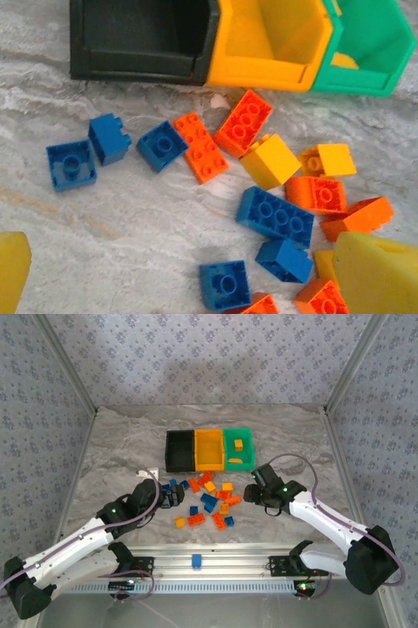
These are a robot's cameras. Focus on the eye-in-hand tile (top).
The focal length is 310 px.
Input: How far are the tips of the gripper jaws from the glossy studded legos @ x=275, y=215?
a. 19.2 cm
b. 33.5 cm
Output: a
Input: How far is the boxy plastic containers @ x=259, y=76 from the end effector fingertips?
a. 11.5 cm
b. 49.2 cm
c. 23.8 cm
Output: c
